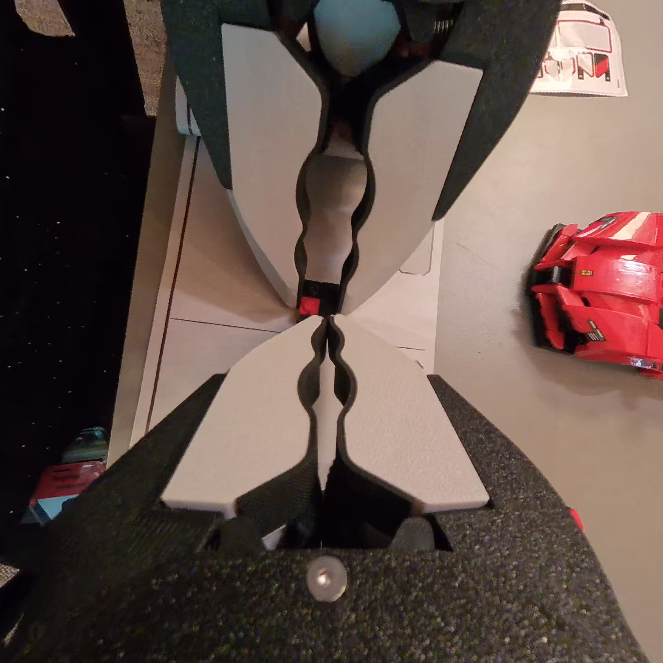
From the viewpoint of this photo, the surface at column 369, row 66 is 11 centimetres away.
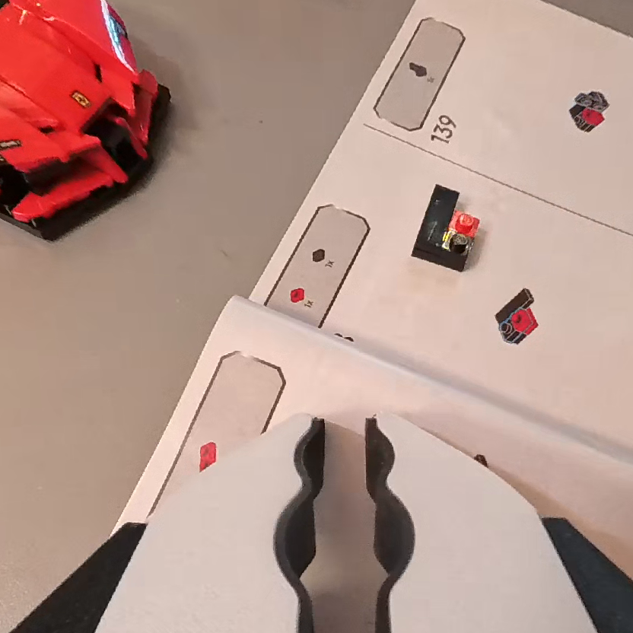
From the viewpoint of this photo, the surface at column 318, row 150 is 21 centimetres away.
